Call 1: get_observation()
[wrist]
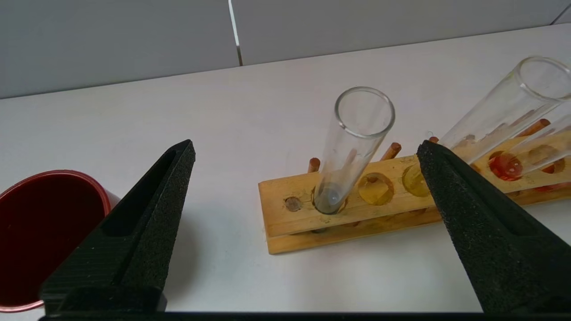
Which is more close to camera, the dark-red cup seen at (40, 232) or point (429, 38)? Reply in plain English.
Should be the dark-red cup seen at (40, 232).
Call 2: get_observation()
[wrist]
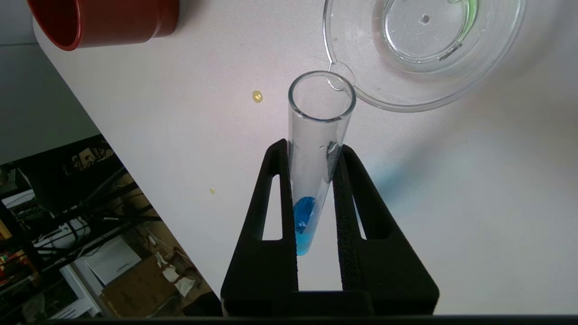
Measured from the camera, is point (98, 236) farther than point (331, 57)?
yes
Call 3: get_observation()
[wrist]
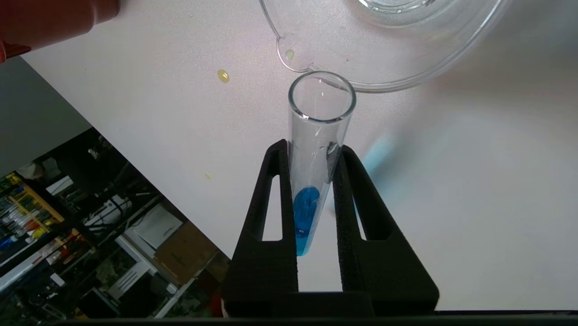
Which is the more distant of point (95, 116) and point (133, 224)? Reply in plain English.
It's point (133, 224).
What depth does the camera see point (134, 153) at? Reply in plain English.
42.2 cm from the camera.
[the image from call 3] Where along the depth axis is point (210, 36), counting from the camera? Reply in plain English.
It's about 20.7 cm away.
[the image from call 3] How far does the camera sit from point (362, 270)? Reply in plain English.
Roughly 7.3 cm from the viewpoint.
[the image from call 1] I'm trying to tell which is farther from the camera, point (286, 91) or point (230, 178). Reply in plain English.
Point (286, 91) is farther.
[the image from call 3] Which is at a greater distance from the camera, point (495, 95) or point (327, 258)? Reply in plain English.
Point (327, 258) is the farther one.
